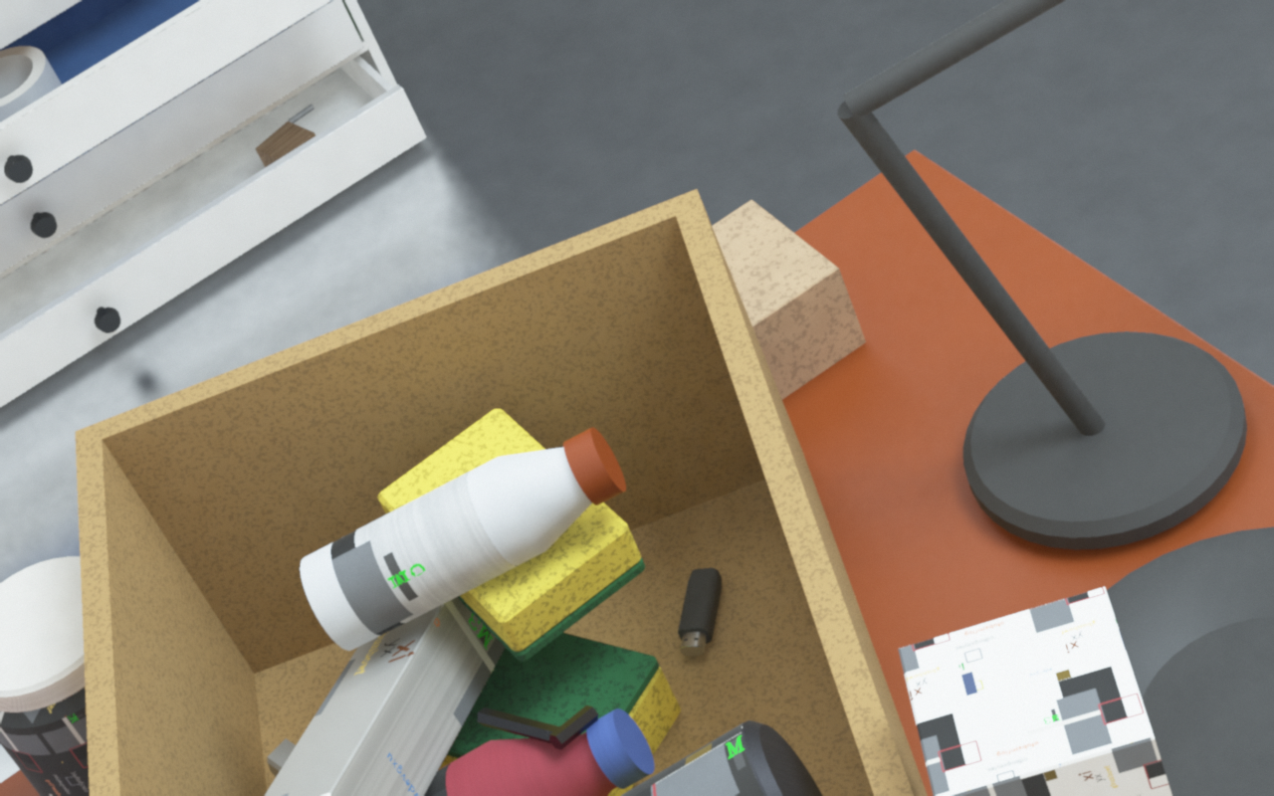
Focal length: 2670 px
(1) How far apart are the hex key at x=538, y=728 and the bottle at x=456, y=537 in real space, point to point?
a: 86 mm b: 55 mm c: 35 mm
Solution: a
(2) Range to the bottle at x=456, y=537?
a: 2759 mm b: 1101 mm c: 695 mm d: 1743 mm
Solution: b
(3) Compared with the plug at x=700, y=611, is pixel x=1104, y=10 closer to the camera?
a: Yes b: No
Solution: b
(4) Could you estimate how far the hex key at x=538, y=728 is from the camera?
a: 2213 mm b: 1550 mm c: 1086 mm
Solution: c
(5) what is distance between the plug at x=700, y=611 and pixel x=703, y=256
a: 347 mm b: 173 mm
Solution: b
